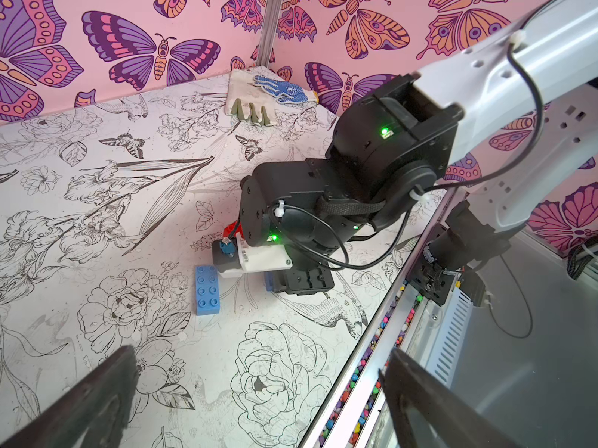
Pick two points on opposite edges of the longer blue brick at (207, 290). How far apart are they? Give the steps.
Actual span ~ 6.6 cm
Edges: (207, 265), (208, 314)
Span in the image = sqrt((208 - 207)**2 + (314 - 265)**2) = 49 px
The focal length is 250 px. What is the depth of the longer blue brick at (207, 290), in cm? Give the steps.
Distance = focal length * actual span / span in the image = 250 * 6.6 / 49 = 33.7 cm
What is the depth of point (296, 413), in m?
0.310
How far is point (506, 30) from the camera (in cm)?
19.2
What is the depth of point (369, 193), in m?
0.206
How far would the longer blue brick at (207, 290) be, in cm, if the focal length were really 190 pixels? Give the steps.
Distance = focal length * actual span / span in the image = 190 * 6.6 / 49 = 25.6 cm
